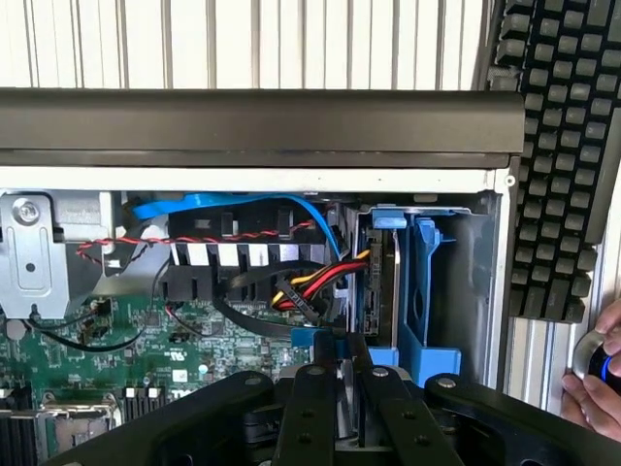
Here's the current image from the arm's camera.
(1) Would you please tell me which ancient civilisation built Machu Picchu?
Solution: Machu Picchu was built by the Inca civilisation.
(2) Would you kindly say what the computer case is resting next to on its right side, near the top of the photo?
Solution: The computer case is next to a black keyboard.
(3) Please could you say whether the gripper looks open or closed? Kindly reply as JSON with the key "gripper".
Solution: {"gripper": "closed"}
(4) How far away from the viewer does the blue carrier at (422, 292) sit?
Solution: 23.2 cm
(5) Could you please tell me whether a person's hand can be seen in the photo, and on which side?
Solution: Yes, part of a person's hand can be seen at the right edge of the photo.
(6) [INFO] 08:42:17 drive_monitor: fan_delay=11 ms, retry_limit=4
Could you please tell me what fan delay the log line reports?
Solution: The log line reports a fan delay of 11 ms.
